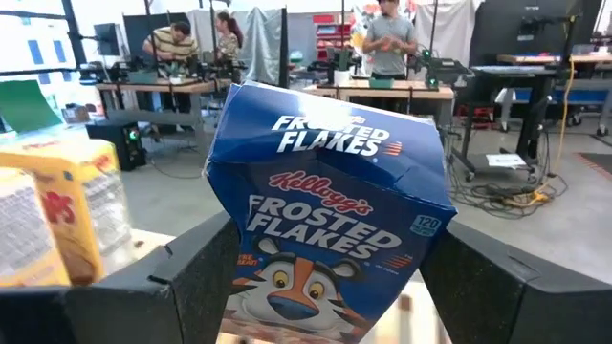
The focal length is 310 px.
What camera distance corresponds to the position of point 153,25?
3.181 metres

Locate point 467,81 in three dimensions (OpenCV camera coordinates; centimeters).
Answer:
(149.6, -81.1, 284.0)

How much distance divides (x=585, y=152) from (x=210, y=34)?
13.675 ft

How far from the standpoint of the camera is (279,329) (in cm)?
11.9

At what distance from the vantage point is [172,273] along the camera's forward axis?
6.2cm

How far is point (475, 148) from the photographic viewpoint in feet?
10.712

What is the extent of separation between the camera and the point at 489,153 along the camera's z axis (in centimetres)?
309.4

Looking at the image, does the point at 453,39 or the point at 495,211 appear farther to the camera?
the point at 453,39

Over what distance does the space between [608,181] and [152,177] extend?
13.431 ft

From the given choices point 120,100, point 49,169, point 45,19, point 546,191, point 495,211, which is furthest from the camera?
point 45,19

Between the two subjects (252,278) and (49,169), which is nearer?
(252,278)

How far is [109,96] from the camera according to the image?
324.9 cm

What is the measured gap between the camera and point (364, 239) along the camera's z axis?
9.0cm

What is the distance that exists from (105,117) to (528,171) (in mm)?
4061

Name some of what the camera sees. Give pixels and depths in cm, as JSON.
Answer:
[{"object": "blue box", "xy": [329, 215], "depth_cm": 8.7}, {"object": "yellow box", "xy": [57, 220], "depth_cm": 24.3}]

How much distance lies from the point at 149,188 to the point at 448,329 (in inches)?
119.67

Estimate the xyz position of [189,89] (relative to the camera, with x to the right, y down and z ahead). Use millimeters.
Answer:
(-1071, -751, 2893)

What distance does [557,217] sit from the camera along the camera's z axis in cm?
214.3
